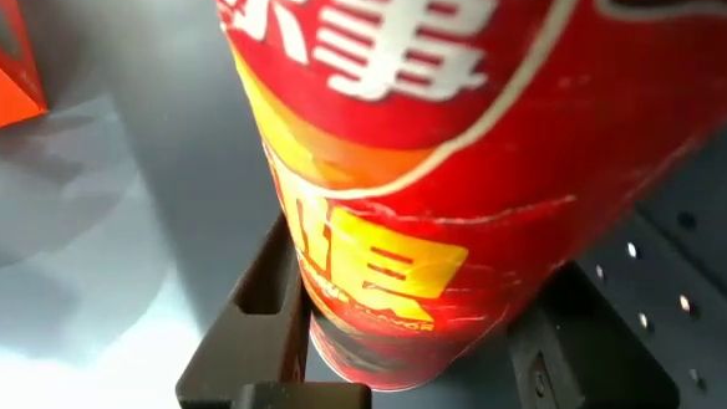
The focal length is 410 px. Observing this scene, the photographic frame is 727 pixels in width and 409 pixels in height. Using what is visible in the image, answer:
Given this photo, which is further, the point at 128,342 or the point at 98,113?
the point at 98,113

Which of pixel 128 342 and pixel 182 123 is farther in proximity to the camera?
pixel 182 123

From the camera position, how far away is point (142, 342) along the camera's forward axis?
0.578 feet

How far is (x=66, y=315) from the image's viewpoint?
0.179 metres

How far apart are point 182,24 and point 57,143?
4.30 inches

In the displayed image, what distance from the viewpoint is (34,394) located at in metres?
0.165

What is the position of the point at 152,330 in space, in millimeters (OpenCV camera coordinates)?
(-90, 54, 179)

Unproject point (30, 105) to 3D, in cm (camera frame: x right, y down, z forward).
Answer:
(-18.1, -5.4, 22.8)

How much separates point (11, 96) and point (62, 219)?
80mm

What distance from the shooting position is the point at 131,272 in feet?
0.620

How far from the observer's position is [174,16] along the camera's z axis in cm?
27.6

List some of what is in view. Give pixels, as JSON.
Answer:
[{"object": "can", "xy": [427, 168]}]

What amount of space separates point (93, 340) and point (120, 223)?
5.4 centimetres

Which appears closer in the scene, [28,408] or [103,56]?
[28,408]

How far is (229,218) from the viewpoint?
0.663 feet

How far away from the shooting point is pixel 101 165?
0.213 meters

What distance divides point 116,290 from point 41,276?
33mm

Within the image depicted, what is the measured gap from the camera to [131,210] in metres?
0.202
